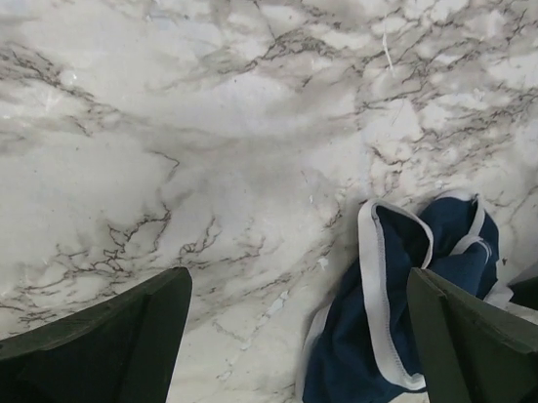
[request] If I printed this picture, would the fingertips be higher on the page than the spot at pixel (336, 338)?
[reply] Yes
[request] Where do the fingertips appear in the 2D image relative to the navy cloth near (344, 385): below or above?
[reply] Above
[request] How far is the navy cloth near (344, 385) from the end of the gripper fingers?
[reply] Around 0.123 m
